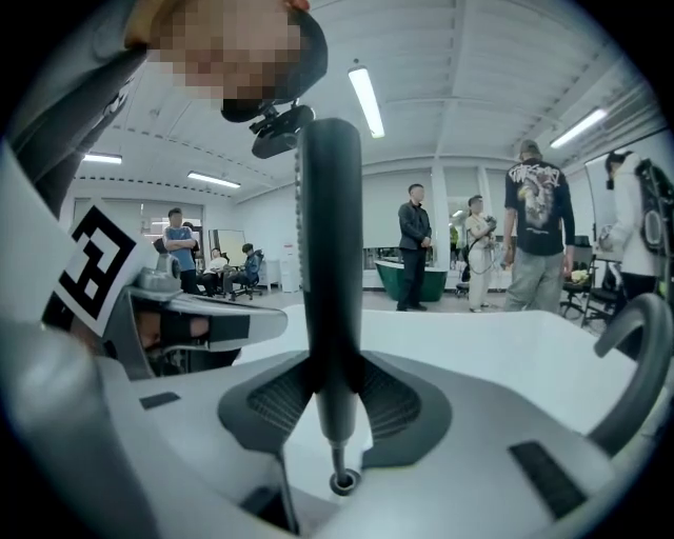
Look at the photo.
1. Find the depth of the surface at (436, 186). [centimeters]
Looks like 252.6 cm.
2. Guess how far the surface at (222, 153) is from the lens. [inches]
Looks like 79.3 in.
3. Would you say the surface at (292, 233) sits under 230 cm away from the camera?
nope
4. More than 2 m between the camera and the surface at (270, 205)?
yep
